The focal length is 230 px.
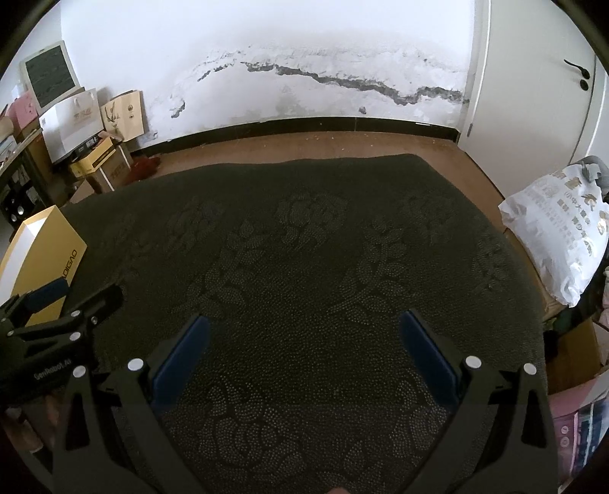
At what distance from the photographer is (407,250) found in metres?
0.254

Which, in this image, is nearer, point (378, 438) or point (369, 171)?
point (378, 438)

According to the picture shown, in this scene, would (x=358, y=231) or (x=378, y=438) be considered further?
(x=358, y=231)

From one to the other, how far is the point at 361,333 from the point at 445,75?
1723mm

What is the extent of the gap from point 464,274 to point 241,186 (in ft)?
1.096

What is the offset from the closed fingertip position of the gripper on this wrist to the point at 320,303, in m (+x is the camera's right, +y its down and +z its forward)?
(0.013, 0.015, 0.092)

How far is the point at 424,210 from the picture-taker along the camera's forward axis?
29.5 centimetres

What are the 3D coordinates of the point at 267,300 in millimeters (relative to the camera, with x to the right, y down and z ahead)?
(-38, 51, 225)

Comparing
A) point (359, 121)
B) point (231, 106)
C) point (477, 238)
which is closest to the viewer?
point (477, 238)

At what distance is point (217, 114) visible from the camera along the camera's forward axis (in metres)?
1.269

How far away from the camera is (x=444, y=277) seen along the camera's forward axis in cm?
23.0

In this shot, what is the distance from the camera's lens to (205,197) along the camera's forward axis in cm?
33.1

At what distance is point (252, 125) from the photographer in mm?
1356

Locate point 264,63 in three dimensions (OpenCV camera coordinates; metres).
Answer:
(-0.247, -1.098, 1.034)

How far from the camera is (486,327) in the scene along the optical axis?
186 mm

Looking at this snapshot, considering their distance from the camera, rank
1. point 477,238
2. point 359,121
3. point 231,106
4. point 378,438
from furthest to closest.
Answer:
point 359,121 → point 231,106 → point 477,238 → point 378,438

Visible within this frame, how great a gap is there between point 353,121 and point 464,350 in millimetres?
1521

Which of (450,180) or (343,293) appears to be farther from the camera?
(450,180)

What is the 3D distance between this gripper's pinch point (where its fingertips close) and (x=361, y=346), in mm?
94

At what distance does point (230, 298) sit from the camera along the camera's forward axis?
0.746ft

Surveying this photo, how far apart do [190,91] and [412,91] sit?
1437 millimetres

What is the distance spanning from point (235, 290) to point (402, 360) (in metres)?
0.178

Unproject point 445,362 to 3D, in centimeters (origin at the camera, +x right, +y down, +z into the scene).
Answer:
(4.9, 4.0, 6.4)

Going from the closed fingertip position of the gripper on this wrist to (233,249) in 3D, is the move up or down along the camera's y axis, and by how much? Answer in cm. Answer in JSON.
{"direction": "up", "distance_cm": 3.7}

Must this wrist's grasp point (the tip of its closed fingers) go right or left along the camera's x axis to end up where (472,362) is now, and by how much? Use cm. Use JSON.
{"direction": "right", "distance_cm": 5.7}

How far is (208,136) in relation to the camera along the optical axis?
1379mm

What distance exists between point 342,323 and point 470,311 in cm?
14.4
